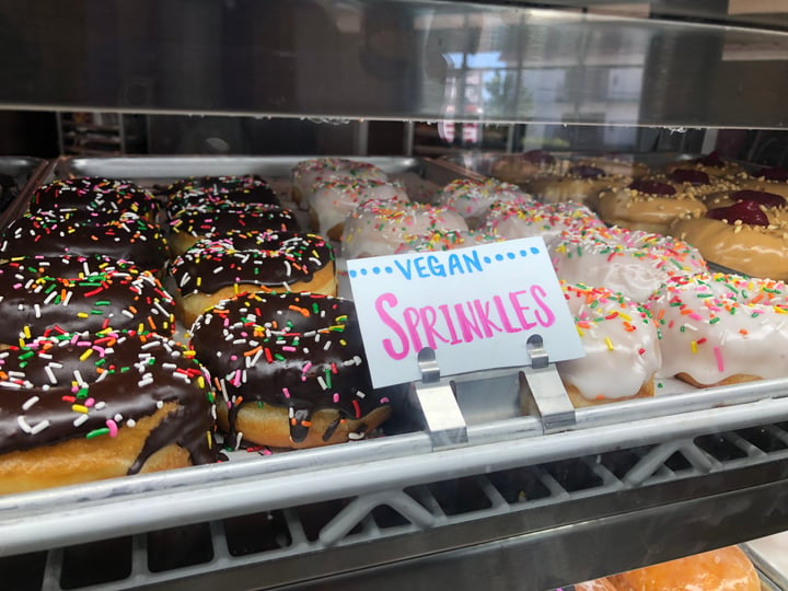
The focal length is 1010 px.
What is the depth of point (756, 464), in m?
0.55
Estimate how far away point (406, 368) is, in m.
0.49
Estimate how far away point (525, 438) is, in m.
0.48
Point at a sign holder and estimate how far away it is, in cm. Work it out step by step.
Pixel: (531, 396)
Edges: (417, 403), (564, 390)
Size in pixels = √((564 - 417)² + (403 - 390)²) = 148 px
True size ≈ 7.1 cm
Depth = focal length · true size / size in pixels = 1010 · 7.1 / 148 = 48.5 cm
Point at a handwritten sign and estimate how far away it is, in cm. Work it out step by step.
Pixel: (461, 310)
Edges: (358, 314), (564, 303)
Size in pixels = √((564 - 358)² + (314 - 303)²) = 206 px
True size ≈ 10.3 cm
Depth = focal length · true size / size in pixels = 1010 · 10.3 / 206 = 50.5 cm
